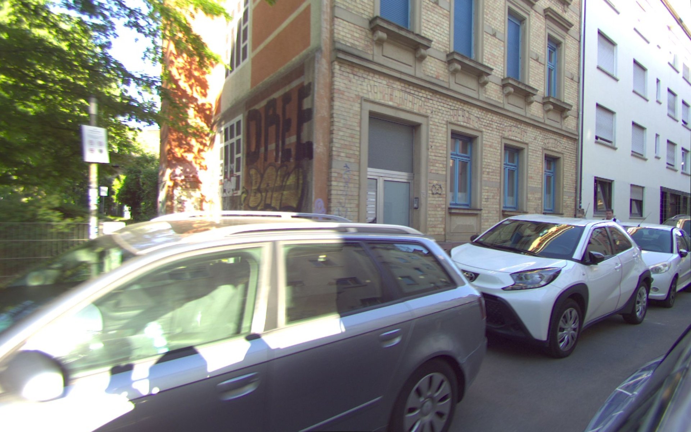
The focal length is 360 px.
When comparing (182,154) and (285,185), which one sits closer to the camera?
(285,185)

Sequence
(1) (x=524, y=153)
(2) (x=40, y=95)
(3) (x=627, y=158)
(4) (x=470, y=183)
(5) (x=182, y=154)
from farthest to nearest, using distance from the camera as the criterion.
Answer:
(3) (x=627, y=158) → (5) (x=182, y=154) → (1) (x=524, y=153) → (4) (x=470, y=183) → (2) (x=40, y=95)

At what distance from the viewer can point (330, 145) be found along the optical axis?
6562mm

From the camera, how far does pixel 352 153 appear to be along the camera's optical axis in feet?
22.1

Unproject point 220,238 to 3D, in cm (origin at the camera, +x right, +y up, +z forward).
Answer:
(-76, -16, 225)

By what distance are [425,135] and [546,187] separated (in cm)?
561

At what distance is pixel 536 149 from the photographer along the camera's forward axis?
421 inches

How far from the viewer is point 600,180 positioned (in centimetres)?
1399

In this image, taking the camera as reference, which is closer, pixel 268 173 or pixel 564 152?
pixel 268 173

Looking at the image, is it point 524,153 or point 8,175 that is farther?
point 524,153

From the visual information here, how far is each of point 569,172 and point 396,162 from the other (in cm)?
789

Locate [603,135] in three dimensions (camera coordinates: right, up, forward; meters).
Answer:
(10.41, 2.90, 14.17)

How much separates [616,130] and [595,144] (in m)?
2.45

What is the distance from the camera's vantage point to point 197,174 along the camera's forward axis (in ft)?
39.1

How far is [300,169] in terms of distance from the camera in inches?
269

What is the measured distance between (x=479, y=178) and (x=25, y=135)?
1017 centimetres

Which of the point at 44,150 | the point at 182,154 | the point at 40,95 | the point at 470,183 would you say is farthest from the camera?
the point at 182,154

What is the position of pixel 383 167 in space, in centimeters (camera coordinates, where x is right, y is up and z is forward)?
(87, 89, 741)

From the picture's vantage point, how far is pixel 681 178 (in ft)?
66.0

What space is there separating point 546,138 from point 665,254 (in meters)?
5.47

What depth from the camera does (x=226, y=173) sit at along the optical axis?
1057cm

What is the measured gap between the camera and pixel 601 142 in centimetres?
1356

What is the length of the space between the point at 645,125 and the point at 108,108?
21299mm
